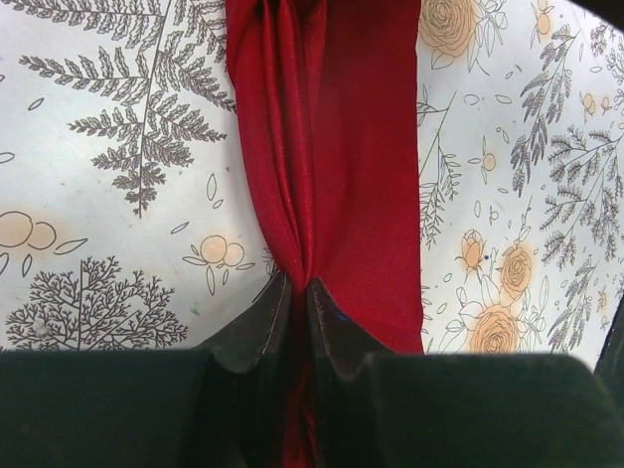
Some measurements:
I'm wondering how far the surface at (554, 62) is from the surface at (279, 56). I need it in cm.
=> 18.0 centimetres
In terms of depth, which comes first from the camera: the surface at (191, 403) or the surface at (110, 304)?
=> the surface at (191, 403)
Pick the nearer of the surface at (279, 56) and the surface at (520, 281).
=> the surface at (279, 56)
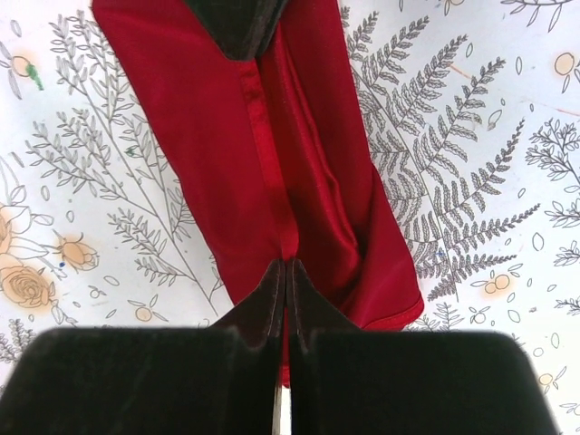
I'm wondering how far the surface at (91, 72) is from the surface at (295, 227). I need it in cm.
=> 11.2 centimetres
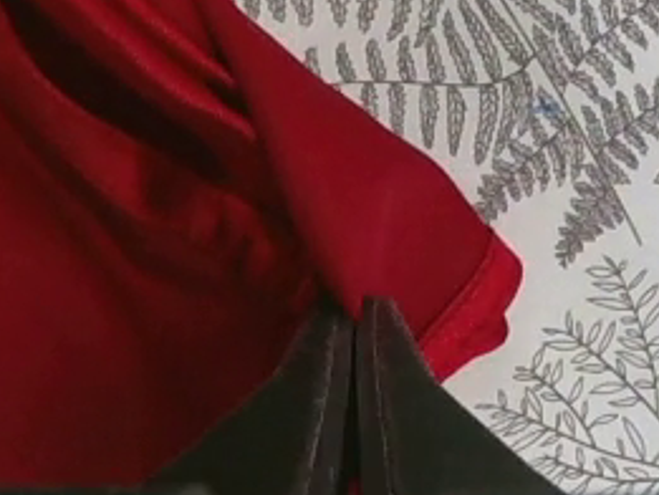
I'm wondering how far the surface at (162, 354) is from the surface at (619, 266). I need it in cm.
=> 8.4 centimetres
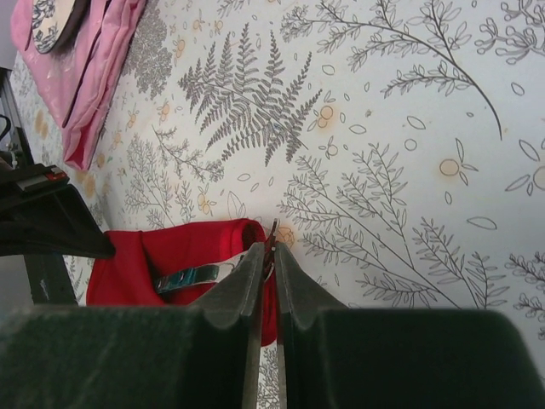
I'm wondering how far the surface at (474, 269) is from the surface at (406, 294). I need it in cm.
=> 3.3 centimetres
